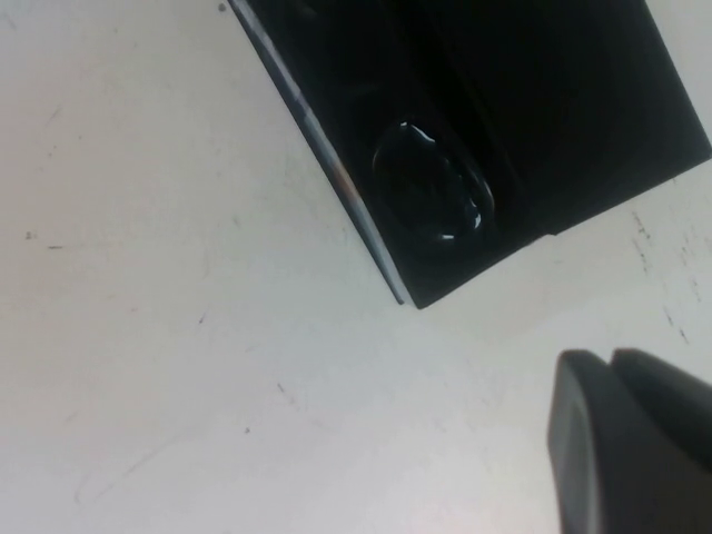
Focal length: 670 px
From the lens, the spot at x=651, y=464 is about 8.3 centimetres away.
The camera sees the spot at x=50, y=208 at a depth of 28.3 centimetres.
The spot at x=226, y=234 is at a depth of 29.5 centimetres.
